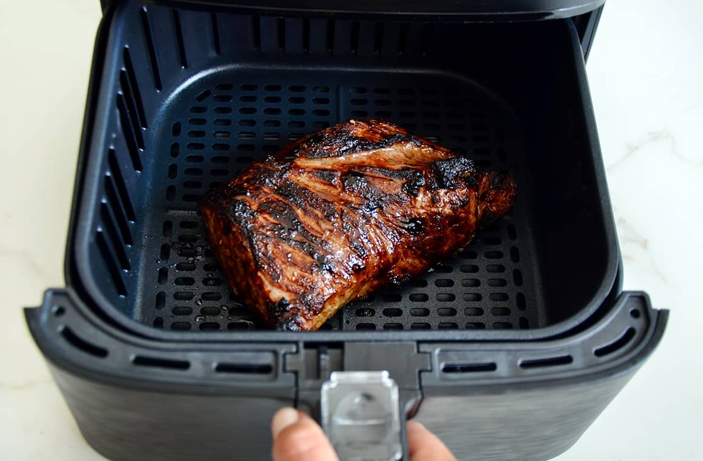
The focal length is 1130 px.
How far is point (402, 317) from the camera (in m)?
0.611
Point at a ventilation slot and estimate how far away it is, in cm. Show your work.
Location: (150, 48)
Edge pixels: (143, 8), (159, 91)
Size in the image = √((159 - 143)² + (91 - 8)²) = 85 px
Real size ≈ 4.7 cm
Distance = focal length × real size / size in the image = 1130 × 4.7 / 85 = 62.5 cm
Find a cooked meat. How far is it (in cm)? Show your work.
Location: (346, 219)
Edge pixels: (217, 255), (508, 176)
Size in the image = √((508 - 217)² + (255 - 176)²) = 302 px
Real size ≈ 15.8 cm
Distance = focal length × real size / size in the image = 1130 × 15.8 / 302 = 59.1 cm
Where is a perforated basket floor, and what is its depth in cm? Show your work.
Location: (280, 119)
Edge pixels: (151, 179), (528, 215)
Size in the image = √((528 - 151)² + (215 - 179)²) = 379 px
Real size ≈ 21.8 cm
Distance = focal length × real size / size in the image = 1130 × 21.8 / 379 = 65.0 cm
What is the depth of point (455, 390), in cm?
49.7
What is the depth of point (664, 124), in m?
0.721
